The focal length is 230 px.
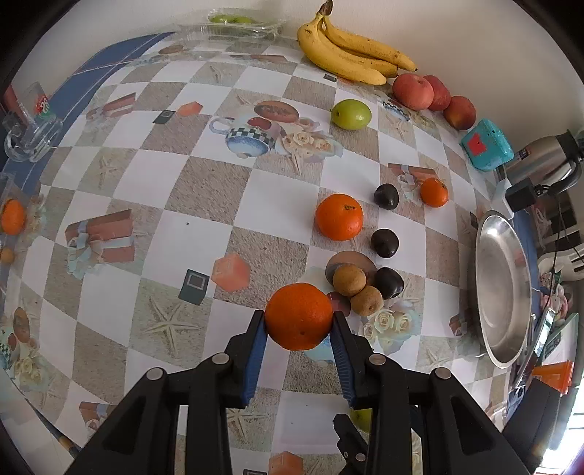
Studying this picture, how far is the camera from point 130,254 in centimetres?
15.4

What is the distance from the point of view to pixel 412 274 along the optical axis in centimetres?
20.9

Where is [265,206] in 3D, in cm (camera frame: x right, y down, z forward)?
(-2.7, -4.4, 19.1)

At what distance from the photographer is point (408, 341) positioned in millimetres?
191

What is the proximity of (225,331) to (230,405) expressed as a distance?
103 millimetres

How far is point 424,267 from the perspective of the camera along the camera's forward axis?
215 mm

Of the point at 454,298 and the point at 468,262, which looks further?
the point at 468,262

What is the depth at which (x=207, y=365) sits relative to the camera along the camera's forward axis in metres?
0.068

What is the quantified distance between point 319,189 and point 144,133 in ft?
0.682

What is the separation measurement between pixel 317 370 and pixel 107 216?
236mm

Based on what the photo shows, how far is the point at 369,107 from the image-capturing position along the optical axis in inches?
10.19

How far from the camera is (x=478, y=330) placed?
202mm

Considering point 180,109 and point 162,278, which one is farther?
point 180,109

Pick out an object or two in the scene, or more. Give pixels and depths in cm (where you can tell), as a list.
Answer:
- small mandarin (433, 192): 21.5 cm
- kettle (544, 161)
- teal box (485, 144)
- glass mug (29, 135)
- steel plate (504, 289)

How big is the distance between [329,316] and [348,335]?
19mm

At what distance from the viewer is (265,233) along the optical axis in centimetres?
18.5

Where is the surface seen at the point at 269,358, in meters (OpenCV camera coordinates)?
(-0.021, 0.079, 0.161)

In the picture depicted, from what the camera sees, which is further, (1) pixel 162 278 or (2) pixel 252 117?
(2) pixel 252 117
